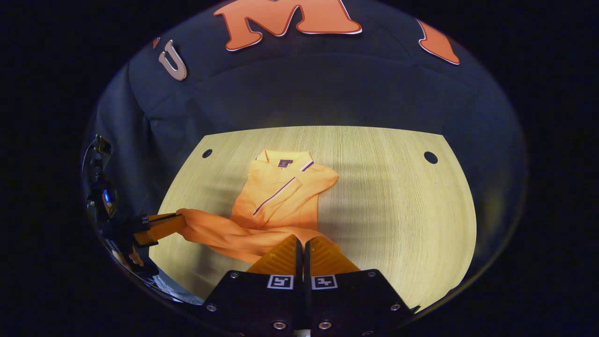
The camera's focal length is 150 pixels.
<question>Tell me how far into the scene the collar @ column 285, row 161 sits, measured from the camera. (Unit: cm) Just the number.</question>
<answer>44.4</answer>
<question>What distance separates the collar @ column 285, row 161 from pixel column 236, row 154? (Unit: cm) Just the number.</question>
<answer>20.3</answer>
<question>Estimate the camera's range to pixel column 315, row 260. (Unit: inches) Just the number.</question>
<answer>3.6</answer>
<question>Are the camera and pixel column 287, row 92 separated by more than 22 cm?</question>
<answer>Yes</answer>
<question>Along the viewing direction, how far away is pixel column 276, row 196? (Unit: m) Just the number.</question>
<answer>0.346</answer>
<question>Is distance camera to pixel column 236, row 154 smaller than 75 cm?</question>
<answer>Yes</answer>
